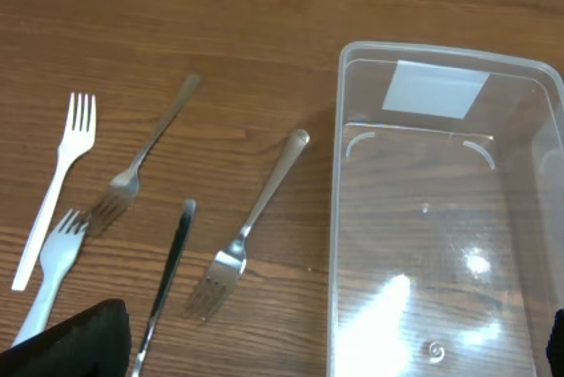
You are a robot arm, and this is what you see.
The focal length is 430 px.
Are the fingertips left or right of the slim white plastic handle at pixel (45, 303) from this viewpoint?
right
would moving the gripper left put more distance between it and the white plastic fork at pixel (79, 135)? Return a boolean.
false
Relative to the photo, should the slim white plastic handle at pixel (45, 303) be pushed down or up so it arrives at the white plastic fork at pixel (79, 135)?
up
